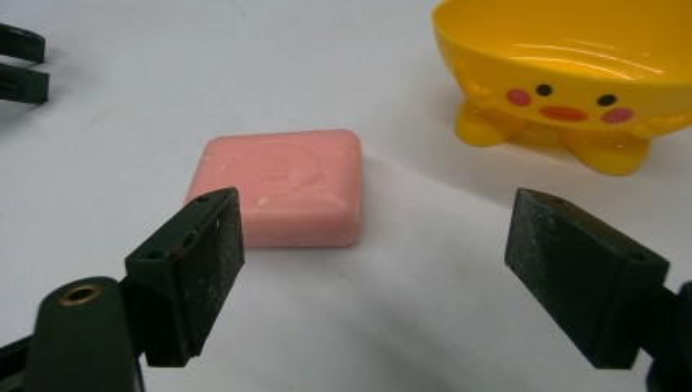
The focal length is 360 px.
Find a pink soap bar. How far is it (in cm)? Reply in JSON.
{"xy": [281, 187], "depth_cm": 14.8}
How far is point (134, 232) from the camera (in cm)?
17.9
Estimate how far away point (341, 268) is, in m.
0.154
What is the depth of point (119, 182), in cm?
20.2
